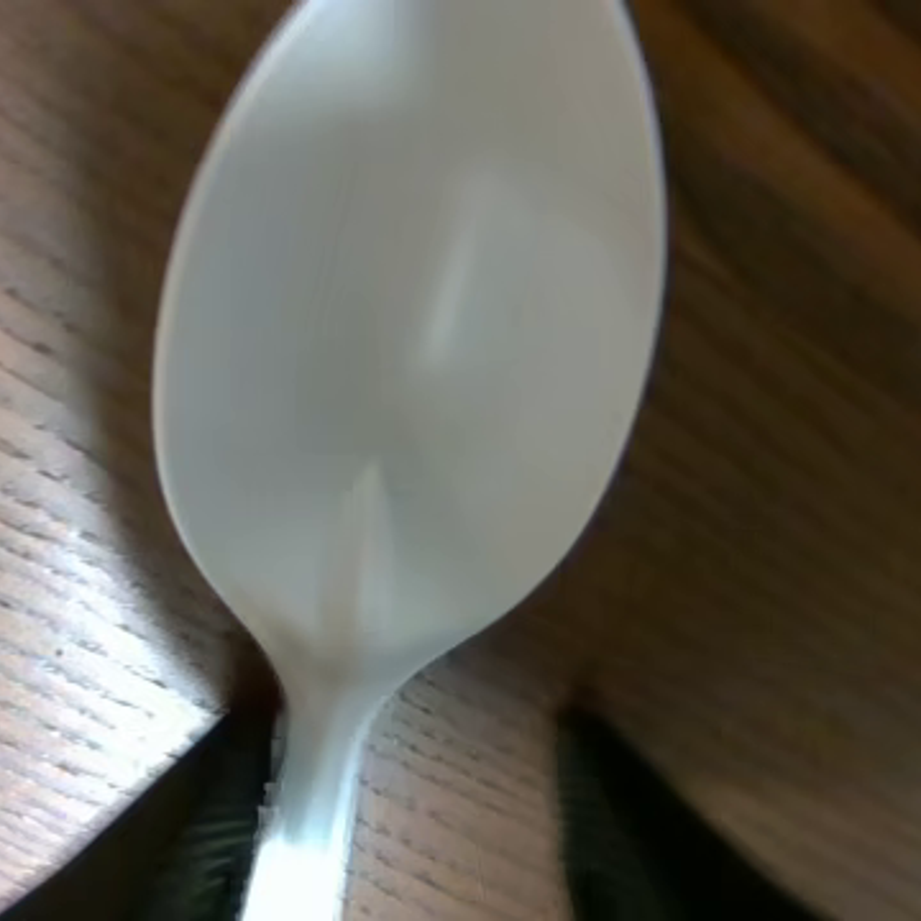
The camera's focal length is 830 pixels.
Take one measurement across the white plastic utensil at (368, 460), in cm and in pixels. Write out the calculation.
Physical size ≈ 3.9 cm
Edge pixels: (159, 460), (615, 460)
Size in the image = 615 − 159 = 456 px
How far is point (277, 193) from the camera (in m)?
0.062
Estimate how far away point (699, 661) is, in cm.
8.9
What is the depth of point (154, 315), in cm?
7.3
